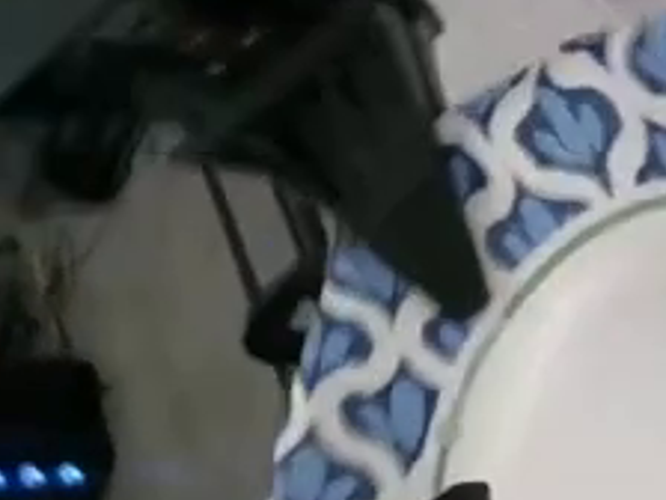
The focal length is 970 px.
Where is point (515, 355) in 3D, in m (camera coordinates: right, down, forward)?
(0.046, 0.026, 0.240)

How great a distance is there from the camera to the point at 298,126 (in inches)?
9.33

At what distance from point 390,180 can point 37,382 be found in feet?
11.12

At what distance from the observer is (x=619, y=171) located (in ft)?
0.76

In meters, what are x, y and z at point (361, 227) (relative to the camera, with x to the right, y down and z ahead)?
(0.008, -0.005, 0.240)

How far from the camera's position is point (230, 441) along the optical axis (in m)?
2.74

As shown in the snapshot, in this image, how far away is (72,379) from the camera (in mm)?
3501

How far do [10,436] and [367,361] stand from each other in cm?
331.1

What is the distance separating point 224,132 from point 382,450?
3.33 inches

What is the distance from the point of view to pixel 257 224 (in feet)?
9.25

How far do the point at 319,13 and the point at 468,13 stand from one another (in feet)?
1.36

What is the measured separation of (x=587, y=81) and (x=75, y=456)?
3.35 meters

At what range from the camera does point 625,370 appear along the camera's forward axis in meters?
0.23

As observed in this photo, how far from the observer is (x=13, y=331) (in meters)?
3.88

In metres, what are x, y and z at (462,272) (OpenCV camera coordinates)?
(0.032, 0.005, 0.240)

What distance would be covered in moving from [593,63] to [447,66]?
41.0 centimetres

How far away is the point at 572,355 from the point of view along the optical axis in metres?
0.24

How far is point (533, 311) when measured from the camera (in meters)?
0.24
